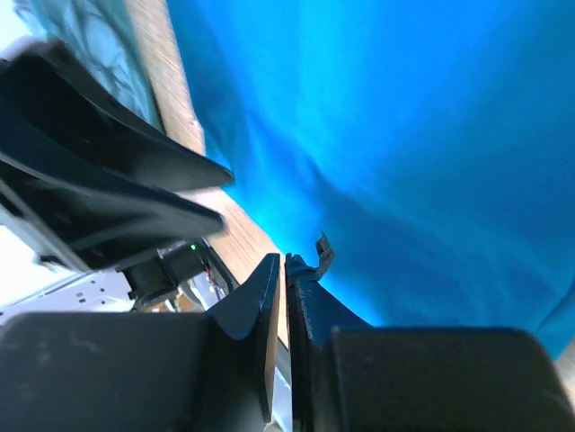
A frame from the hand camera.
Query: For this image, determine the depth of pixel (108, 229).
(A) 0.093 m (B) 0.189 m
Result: B
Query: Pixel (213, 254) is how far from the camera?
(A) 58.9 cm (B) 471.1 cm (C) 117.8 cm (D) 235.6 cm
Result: A
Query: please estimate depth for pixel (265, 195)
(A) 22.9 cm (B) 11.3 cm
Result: A
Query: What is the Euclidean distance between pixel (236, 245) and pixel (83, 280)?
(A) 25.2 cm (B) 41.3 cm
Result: A
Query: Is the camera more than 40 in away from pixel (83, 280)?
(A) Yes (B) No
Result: B
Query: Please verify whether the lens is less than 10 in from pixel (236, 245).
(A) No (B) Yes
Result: A
